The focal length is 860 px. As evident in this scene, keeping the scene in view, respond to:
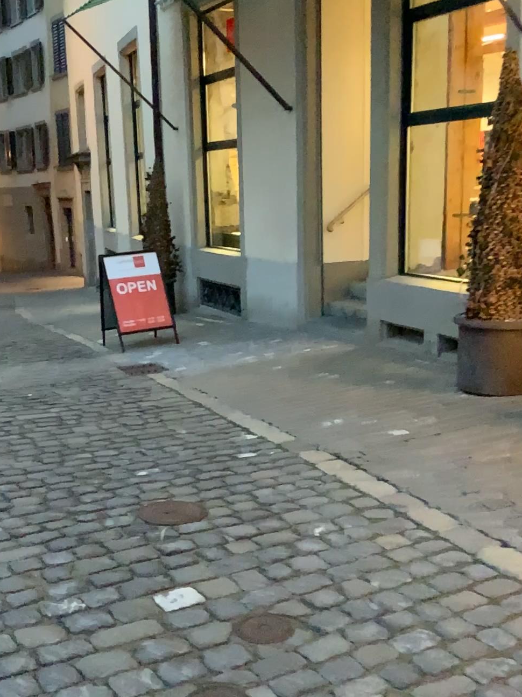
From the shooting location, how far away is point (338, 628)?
2.73 metres

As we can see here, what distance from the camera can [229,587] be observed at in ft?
9.95

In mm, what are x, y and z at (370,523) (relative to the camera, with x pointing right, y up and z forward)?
(466, -742, 3617)

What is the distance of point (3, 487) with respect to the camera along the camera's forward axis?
411 cm

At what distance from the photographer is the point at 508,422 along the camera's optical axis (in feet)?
16.2

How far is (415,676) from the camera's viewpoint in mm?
2442

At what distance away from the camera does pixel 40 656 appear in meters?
2.56

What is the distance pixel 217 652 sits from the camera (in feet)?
8.50

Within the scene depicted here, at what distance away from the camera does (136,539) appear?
346 cm

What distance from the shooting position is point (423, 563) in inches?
126
